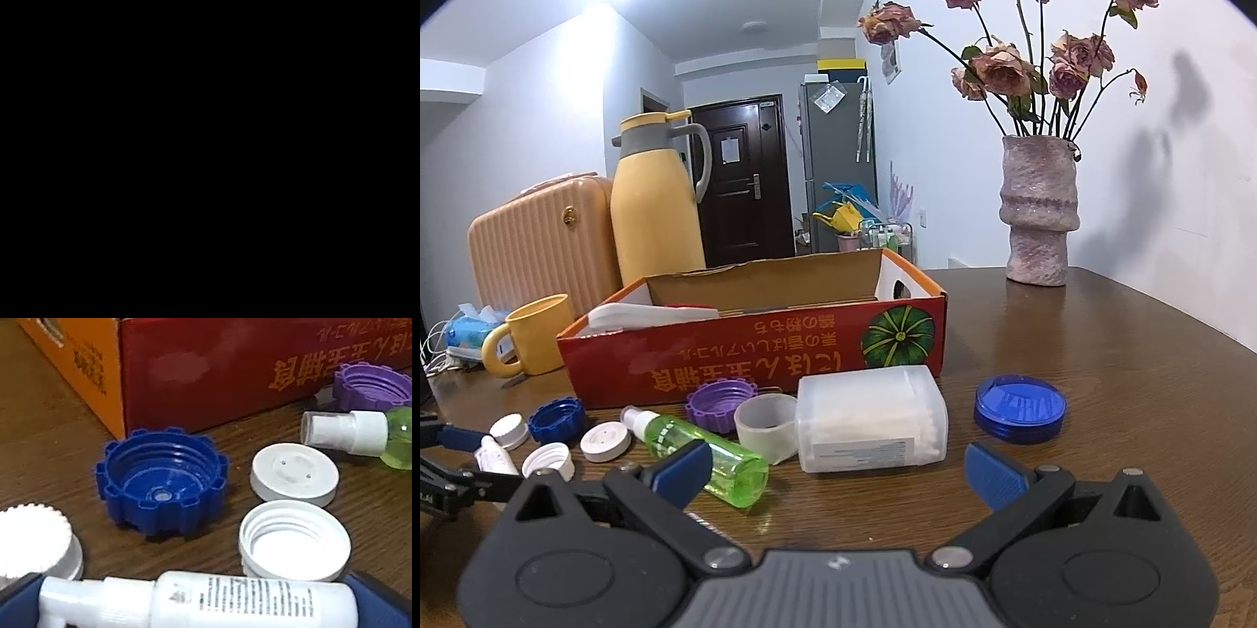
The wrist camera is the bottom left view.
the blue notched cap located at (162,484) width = 53mm
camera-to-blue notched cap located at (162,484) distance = 204mm
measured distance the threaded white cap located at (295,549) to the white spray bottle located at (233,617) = 54mm
